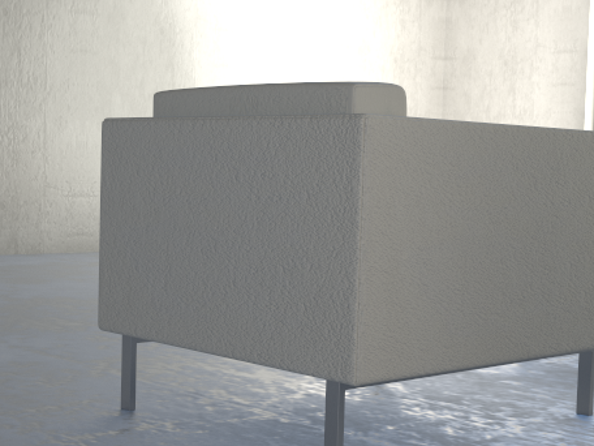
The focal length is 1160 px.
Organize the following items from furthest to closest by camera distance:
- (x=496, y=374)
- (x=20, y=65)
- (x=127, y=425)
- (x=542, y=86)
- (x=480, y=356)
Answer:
(x=542, y=86)
(x=20, y=65)
(x=496, y=374)
(x=127, y=425)
(x=480, y=356)

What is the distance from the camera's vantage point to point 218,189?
6.89ft

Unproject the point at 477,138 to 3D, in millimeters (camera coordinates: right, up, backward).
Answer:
(316, 147, -2031)

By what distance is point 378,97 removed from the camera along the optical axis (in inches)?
78.0

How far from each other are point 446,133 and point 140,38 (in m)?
4.79

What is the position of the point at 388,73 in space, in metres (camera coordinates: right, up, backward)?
(0.63, 1.03, -7.97)

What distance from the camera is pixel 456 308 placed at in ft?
6.62

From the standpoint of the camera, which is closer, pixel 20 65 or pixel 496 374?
pixel 496 374

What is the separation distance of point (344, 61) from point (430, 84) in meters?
0.88

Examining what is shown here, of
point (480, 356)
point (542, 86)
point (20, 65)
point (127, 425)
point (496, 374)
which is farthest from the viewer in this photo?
point (542, 86)

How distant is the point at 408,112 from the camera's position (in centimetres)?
814

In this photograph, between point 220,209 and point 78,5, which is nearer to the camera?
point 220,209

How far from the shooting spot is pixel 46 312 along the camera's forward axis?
3817mm

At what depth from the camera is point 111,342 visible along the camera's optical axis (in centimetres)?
323

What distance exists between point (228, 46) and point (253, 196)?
507 cm

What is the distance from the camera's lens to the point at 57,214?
20.4 ft

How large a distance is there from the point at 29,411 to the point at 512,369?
1.28 m

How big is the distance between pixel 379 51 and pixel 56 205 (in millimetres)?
2719

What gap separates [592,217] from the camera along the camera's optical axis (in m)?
2.30

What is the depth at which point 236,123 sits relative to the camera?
2.06 m

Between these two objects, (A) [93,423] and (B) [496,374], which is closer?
(A) [93,423]

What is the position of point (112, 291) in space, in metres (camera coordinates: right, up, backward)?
(-0.38, -0.14, -2.35)

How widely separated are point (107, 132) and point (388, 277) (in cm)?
76
